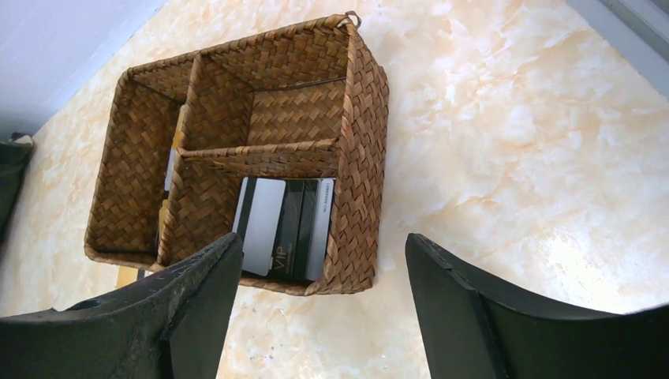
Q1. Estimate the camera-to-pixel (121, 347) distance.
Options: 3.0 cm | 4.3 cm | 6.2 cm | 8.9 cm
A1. 6.2 cm

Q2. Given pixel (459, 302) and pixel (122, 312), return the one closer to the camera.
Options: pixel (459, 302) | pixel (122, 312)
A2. pixel (122, 312)

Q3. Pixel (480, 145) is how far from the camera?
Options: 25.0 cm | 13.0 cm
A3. 25.0 cm

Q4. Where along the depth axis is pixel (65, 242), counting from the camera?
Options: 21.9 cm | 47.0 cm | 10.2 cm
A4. 47.0 cm

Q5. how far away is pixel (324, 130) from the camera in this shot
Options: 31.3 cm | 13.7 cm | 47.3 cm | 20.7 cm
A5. 31.3 cm

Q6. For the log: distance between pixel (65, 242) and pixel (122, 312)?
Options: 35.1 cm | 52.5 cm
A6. 52.5 cm

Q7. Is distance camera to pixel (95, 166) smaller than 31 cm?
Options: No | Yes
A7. No

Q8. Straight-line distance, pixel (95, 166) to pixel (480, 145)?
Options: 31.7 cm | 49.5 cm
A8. 49.5 cm

